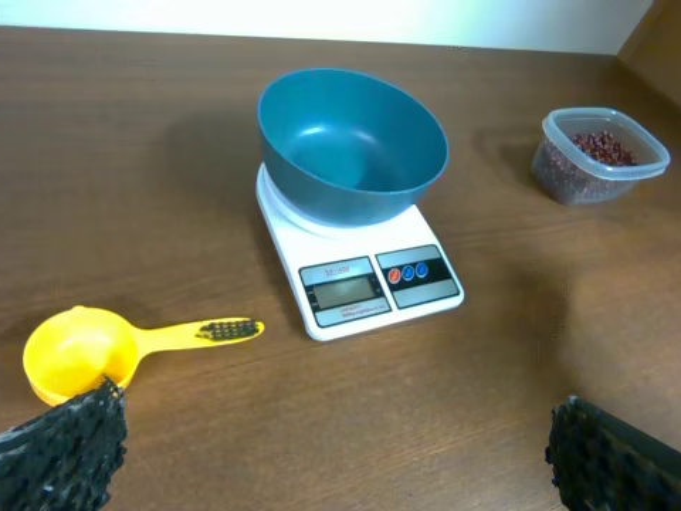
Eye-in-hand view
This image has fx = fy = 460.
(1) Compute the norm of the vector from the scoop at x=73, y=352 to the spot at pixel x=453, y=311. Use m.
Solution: 0.306
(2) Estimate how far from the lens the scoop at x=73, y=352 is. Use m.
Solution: 0.308
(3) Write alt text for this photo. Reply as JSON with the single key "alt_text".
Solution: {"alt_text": "A blue bowl on a white digital kitchen scale, with a yellow scoop to the left and a clear tub of dark red beans or grains to the right, seen between two dark gripper fingers."}
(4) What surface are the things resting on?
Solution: They are resting on a brown wooden tabletop.
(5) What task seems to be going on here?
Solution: The robot seems to be getting ready to scoop the small dark red beans or grains and weigh them.
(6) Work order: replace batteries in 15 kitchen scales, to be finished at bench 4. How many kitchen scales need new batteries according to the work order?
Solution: 15 kitchen scales
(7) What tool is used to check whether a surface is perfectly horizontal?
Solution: A spirit level
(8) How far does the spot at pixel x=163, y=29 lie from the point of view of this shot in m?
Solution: 0.601
